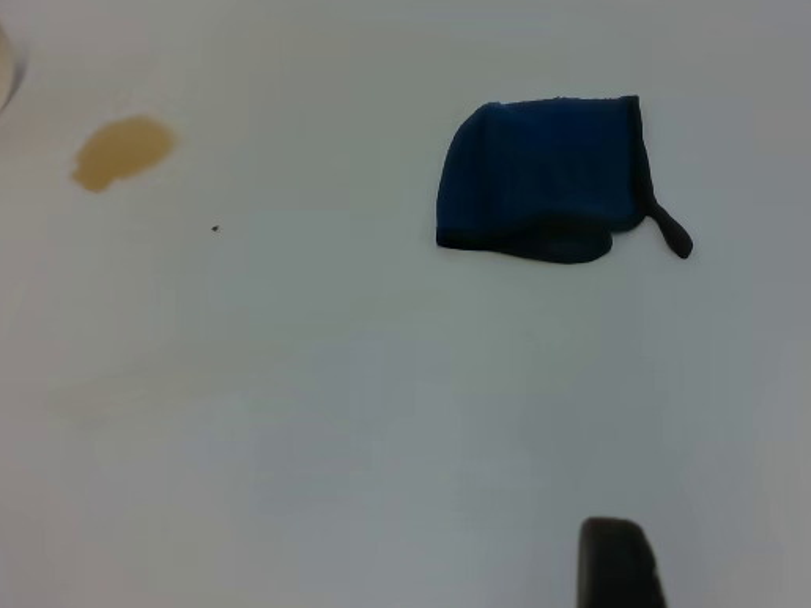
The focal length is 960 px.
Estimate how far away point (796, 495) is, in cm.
50.5
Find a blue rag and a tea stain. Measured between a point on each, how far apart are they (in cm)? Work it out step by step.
Blue rag: pixel (544, 183), depth ≈ 60.4 cm
Tea stain: pixel (122, 152), depth ≈ 63.6 cm
Gap in the image plane ≈ 27.6 cm
Depth gap = 63.6 - 60.4 = 3.2 cm
Total distance = √(gap in the image plane² + depth gap²) = √(27.6² + 3.2²) = 27.8 cm
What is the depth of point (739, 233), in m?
0.596
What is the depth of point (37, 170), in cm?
62.7
